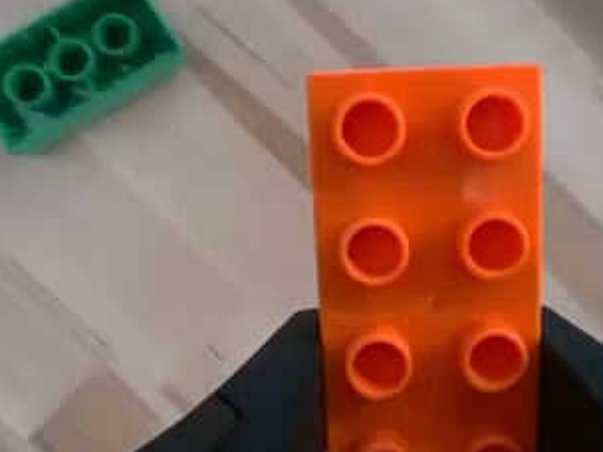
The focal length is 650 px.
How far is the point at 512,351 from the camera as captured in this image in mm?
87

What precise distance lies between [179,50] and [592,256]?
0.173m

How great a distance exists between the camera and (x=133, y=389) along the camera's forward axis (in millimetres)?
236

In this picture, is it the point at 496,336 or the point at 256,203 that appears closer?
the point at 496,336

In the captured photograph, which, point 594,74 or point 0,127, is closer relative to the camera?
point 0,127

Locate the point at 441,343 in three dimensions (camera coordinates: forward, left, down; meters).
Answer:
(0.087, -0.019, 0.016)

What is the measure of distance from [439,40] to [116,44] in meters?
0.116

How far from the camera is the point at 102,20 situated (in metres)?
0.212

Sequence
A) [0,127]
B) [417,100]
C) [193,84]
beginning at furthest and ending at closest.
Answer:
[193,84] > [0,127] > [417,100]

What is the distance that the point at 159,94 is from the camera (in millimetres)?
235

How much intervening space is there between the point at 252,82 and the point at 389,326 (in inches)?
6.56

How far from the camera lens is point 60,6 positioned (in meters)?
0.210

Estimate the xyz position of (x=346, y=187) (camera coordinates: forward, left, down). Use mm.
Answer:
(84, -6, -5)

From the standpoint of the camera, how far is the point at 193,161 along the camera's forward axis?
236mm

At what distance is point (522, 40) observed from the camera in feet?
0.798

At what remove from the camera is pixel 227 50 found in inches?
9.30

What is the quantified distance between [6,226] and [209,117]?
80 millimetres
